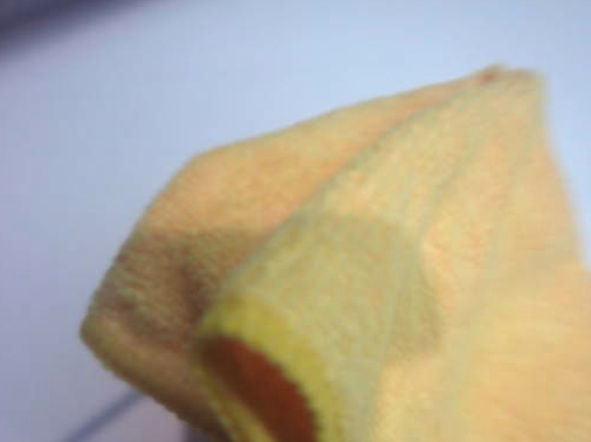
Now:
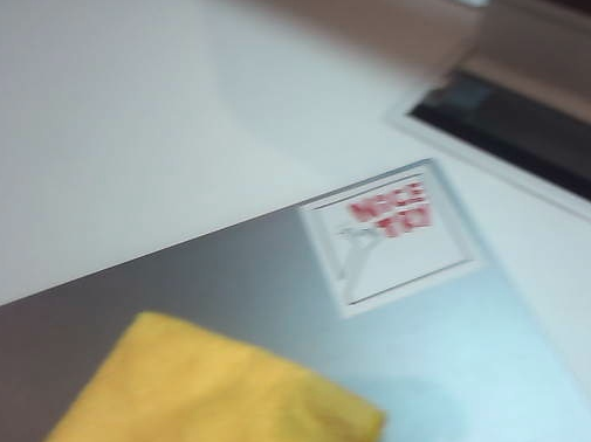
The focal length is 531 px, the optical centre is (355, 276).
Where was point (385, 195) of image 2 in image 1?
out of view
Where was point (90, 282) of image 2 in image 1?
out of view
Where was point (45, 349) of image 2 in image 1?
out of view
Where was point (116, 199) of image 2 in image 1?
out of view
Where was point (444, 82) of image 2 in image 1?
out of view
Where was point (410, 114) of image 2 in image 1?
out of view
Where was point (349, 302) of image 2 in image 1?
out of view
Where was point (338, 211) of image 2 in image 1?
out of view
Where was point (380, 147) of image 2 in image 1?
out of view
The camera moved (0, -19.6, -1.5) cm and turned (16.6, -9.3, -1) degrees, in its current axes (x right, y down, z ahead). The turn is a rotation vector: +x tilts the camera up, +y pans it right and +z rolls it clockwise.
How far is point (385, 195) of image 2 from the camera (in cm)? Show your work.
In image 1: out of view, so can't triangulate
Depth ≈ 34.4 cm
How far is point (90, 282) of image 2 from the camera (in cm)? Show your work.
In image 1: out of view, so can't triangulate
Depth ≈ 32.8 cm
